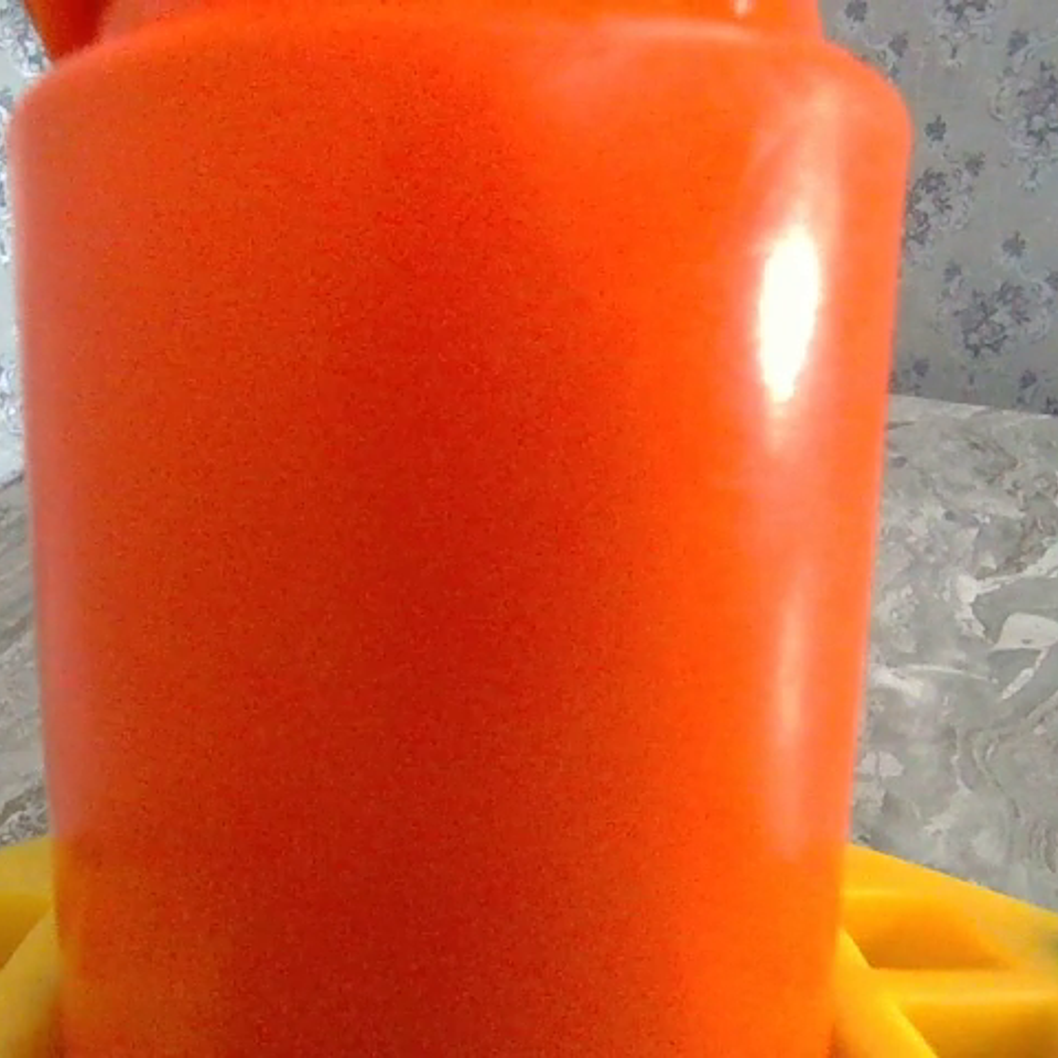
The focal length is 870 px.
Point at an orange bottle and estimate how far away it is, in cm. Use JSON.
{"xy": [459, 329], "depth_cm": 4.2}
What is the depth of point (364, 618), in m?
0.045
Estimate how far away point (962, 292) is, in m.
0.553
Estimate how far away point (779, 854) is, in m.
0.049
